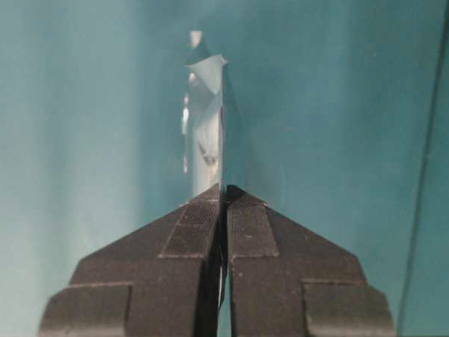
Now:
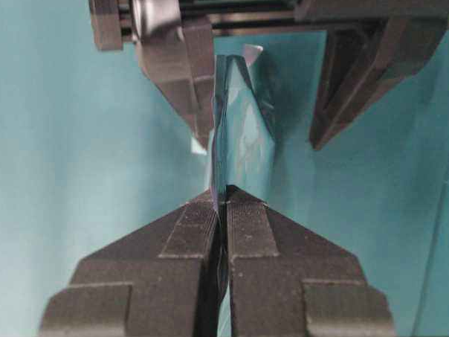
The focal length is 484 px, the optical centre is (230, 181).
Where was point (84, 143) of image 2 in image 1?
[87, 138]
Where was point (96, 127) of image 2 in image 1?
[97, 122]
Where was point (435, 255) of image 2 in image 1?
[420, 228]
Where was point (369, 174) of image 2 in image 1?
[353, 154]
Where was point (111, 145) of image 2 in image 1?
[112, 138]
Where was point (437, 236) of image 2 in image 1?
[420, 210]
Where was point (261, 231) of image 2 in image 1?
on the gripper
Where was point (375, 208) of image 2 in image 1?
[360, 186]
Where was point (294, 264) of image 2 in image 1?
on the gripper
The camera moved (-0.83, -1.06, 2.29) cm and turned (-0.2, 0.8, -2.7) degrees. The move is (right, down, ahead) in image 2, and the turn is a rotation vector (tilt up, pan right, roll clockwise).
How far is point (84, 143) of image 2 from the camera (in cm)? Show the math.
Same point in image 1: (87, 138)
Lens distortion: small
Without the rotation = (87, 138) rotated by (0.2, -0.8, 2.7) degrees = (82, 129)
Parallax in y = 129 − 143 = -14 px
Pixels from centre = 129 − 181 = -52 px
Depth = (focal length × move down − pixels from centre × move ahead) / parallax = (484 × (-1.06) − (-52) × 2.29) / (-14) = (-513.04 − (-119.08)) / (-14) = -393.96 / (-14) = 28.1 cm
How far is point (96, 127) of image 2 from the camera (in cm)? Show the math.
Same point in image 1: (97, 122)
Lens distortion: small
Without the rotation = (97, 122) rotated by (0.2, -0.8, 2.7) degrees = (93, 114)
Parallax in y = 114 − 127 = -13 px
Pixels from centre = 114 − 181 = -67 px
Depth = (focal length × move down − pixels from centre × move ahead) / parallax = (484 × (-1.06) − (-67) × 2.29) / (-13) = (-513.04 − (-153.43)) / (-13) = -359.61 / (-13) = 27.7 cm
